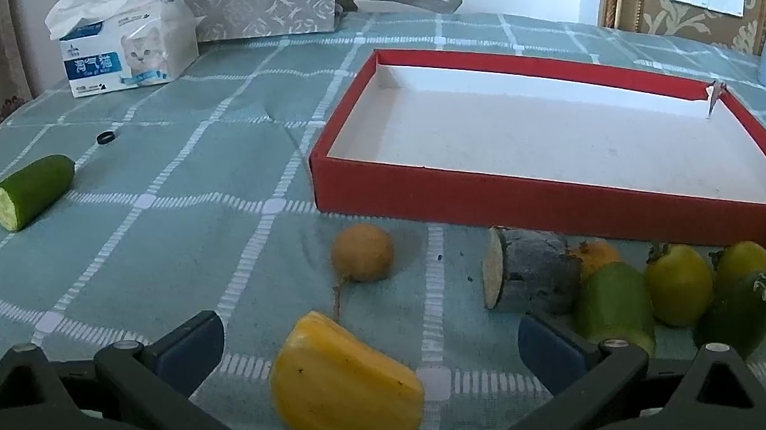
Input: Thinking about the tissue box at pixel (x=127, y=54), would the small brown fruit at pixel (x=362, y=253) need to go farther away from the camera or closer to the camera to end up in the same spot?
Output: farther
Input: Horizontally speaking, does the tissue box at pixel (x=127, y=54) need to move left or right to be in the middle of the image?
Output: right
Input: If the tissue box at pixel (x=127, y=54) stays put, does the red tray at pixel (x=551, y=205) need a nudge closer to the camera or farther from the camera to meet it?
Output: farther
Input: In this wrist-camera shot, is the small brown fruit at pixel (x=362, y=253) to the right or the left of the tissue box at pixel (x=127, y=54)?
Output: right
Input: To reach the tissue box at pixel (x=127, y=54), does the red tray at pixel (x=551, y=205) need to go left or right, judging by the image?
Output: left
